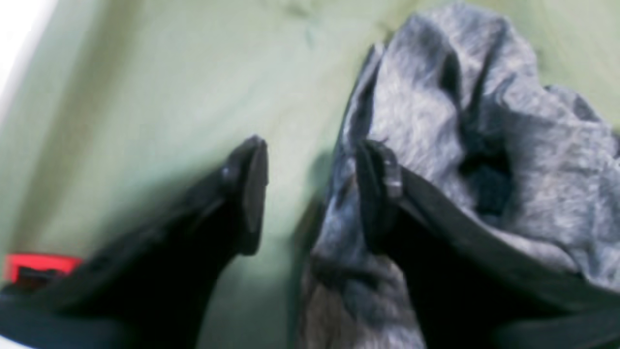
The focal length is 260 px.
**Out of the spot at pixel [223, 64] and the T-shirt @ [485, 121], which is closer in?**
The T-shirt @ [485, 121] is the nearer one.

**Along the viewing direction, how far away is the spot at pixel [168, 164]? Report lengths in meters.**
Maybe 0.138 m.

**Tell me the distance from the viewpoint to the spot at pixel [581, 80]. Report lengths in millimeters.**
The spot at pixel [581, 80] sits about 184 mm away.

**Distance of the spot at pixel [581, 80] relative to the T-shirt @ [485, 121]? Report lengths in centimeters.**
Looks like 12.7 cm.

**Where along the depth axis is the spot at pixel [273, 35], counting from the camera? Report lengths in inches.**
About 6.2 in.

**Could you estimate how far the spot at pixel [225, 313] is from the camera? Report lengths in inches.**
I'd say 5.0 in.

